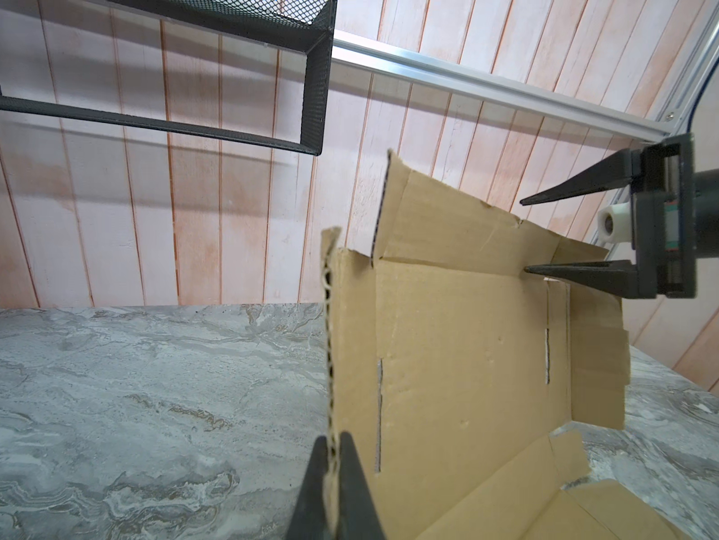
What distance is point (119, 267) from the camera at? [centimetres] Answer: 42.5
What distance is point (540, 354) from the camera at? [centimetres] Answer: 30.7
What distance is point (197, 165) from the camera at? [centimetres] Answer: 42.1
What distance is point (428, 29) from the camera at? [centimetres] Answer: 47.2
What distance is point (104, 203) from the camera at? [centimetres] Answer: 39.2
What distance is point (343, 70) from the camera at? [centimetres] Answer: 44.9
